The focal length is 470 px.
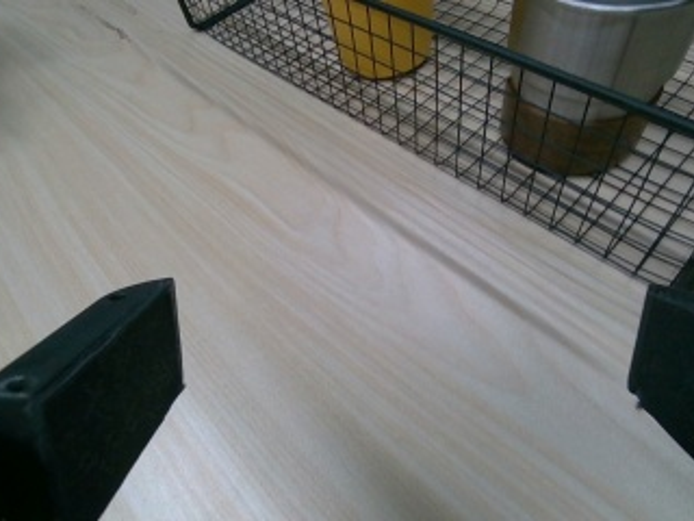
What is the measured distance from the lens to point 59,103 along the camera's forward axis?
334mm

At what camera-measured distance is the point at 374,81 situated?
0.285m

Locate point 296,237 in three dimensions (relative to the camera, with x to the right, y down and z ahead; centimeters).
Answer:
(-2.5, -1.1, 23.3)

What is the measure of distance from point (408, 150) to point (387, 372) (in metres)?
0.126

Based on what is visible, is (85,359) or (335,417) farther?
(335,417)

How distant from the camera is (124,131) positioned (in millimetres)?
304

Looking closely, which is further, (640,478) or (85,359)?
(640,478)

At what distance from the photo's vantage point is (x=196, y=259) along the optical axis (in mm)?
235

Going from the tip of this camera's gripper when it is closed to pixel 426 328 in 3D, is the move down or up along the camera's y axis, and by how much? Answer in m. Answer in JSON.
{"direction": "down", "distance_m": 0.022}

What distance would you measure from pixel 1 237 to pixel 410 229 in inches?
8.89

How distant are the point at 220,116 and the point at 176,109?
34mm

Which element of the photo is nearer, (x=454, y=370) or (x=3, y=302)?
(x=454, y=370)

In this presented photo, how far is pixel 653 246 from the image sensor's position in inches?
7.35

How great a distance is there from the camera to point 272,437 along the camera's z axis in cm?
17.9

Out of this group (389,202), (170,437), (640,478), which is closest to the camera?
(640,478)

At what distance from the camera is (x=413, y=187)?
0.240m

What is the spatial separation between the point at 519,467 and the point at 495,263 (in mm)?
84

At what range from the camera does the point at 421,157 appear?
251 mm

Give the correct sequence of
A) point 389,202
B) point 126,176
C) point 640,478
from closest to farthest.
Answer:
1. point 640,478
2. point 389,202
3. point 126,176

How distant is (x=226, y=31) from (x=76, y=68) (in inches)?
4.60

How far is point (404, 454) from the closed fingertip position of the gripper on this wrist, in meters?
0.085

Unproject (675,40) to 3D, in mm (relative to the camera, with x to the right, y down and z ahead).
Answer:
(119, -80, 166)

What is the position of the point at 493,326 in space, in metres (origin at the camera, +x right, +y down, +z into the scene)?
(0.060, 0.027, 0.191)

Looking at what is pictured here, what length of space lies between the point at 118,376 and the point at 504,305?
0.525ft

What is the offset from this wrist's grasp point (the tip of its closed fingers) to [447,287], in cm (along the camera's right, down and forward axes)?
(3.3, 0.5, 9.2)

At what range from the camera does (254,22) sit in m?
0.355

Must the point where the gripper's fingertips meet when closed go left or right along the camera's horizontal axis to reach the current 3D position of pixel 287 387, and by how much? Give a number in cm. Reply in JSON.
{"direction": "left", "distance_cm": 3.5}
